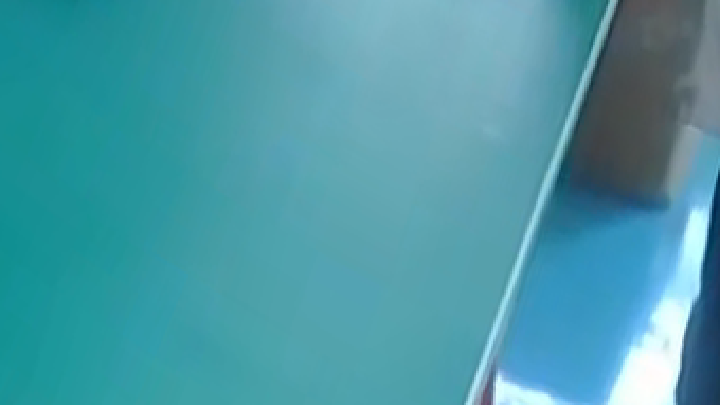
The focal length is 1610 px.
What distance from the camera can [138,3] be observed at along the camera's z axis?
2.176 feet

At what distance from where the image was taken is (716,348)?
0.942m

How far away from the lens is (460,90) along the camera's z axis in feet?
2.106

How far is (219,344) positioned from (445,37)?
184 mm

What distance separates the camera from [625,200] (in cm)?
168.7

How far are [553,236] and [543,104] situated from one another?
3.696 ft

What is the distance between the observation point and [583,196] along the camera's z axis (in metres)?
1.688

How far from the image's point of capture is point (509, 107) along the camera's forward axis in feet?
2.088

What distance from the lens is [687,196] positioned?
1662 millimetres

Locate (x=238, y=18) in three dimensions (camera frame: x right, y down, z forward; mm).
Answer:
(-50, -76, 667)

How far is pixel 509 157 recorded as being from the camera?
62.0 centimetres

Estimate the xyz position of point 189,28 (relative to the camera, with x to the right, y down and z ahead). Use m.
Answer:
(-0.070, -0.071, 0.660)

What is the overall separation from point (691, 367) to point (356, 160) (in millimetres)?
412

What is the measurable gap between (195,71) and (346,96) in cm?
6.0

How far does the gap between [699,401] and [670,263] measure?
79.3 cm

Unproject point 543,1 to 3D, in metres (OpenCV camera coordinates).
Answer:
(0.081, -0.089, 0.704)

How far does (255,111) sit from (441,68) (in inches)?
3.16

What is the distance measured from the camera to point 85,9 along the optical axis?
0.652m
